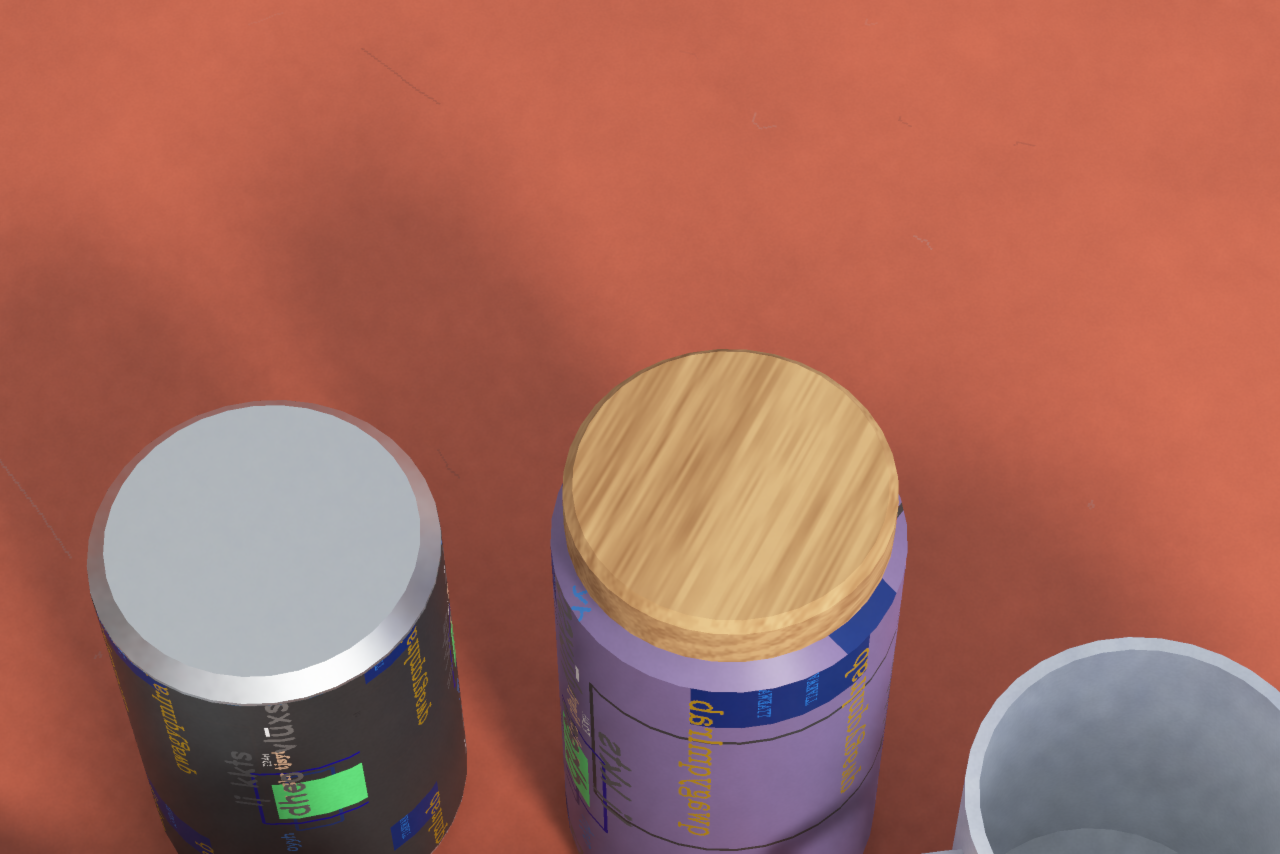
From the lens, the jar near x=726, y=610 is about 0.59 metres away.
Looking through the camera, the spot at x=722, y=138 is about 0.84 metres away.
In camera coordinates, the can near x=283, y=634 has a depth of 0.63 metres.
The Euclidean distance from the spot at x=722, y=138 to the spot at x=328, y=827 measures 0.25 metres.
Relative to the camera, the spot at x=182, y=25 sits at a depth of 0.86 metres.
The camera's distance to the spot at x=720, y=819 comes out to 0.65 metres.
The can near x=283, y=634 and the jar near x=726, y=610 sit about 0.10 metres from each other.
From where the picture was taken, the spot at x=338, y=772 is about 0.66 metres away.
